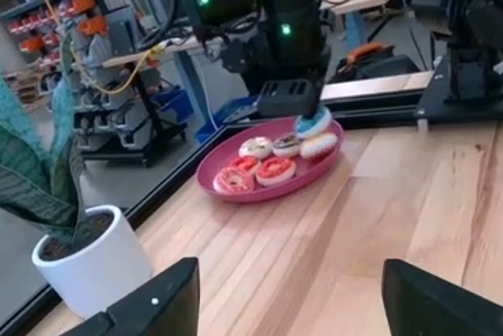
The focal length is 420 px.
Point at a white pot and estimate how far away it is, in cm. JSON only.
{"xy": [93, 276], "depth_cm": 40.0}
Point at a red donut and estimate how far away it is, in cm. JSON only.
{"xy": [233, 182], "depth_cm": 52.6}
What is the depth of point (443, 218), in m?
0.379
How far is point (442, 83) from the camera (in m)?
0.548
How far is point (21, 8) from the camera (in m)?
2.939
